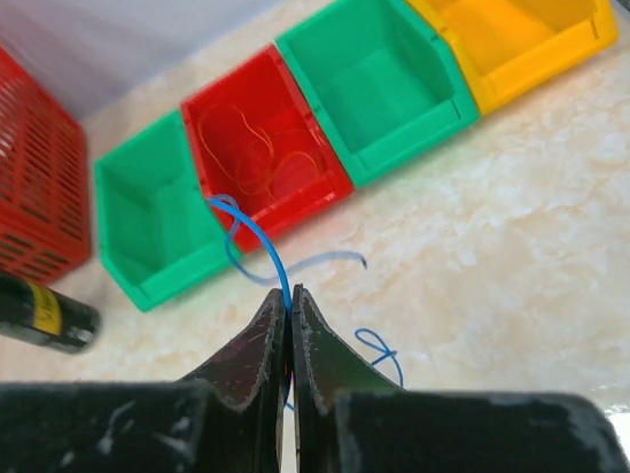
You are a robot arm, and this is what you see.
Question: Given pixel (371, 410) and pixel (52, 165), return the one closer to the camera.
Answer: Closer: pixel (371, 410)

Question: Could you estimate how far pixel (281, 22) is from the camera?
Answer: The depth is 60.5 centimeters.

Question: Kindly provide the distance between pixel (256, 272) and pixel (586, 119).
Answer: About 31.8 centimeters apart.

